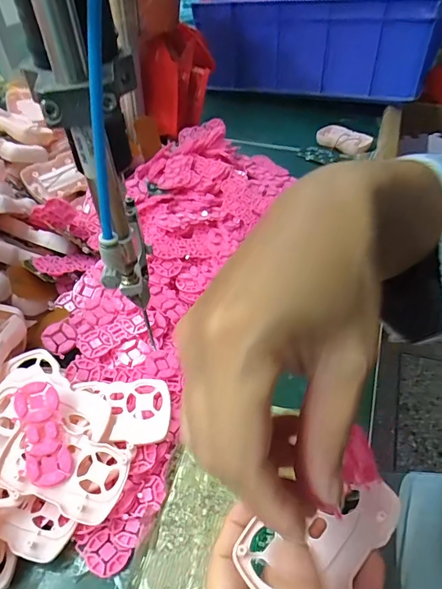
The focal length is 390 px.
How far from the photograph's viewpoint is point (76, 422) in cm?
29.0

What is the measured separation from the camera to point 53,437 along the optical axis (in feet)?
0.88

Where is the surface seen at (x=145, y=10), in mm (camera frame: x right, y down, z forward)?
(-105, -370, 611)

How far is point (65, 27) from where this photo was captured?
0.15 metres

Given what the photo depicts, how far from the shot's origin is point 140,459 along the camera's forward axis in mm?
287

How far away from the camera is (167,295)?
422 mm

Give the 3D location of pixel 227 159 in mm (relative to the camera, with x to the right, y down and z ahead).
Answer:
(7, -182, 613)

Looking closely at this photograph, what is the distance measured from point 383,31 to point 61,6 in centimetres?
76.1

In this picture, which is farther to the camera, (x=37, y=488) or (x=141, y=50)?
(x=141, y=50)

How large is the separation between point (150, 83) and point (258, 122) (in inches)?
12.79

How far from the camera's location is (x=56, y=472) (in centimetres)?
25.9

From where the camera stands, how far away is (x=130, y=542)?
0.825 feet

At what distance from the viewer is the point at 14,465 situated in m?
0.26

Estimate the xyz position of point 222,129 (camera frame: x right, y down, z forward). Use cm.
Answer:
(-0.1, -23.6, 65.2)

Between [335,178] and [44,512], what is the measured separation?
0.913 ft

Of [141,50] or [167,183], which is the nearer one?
[167,183]

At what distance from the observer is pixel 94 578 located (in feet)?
0.79

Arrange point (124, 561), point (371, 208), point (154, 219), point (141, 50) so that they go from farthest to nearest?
point (141, 50) → point (154, 219) → point (124, 561) → point (371, 208)

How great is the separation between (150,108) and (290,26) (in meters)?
0.31

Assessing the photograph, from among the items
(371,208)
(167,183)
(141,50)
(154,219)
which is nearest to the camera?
(371,208)

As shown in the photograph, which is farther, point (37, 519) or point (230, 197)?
point (230, 197)

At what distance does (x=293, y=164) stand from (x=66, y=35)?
0.60m

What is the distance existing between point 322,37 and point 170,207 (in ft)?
1.62
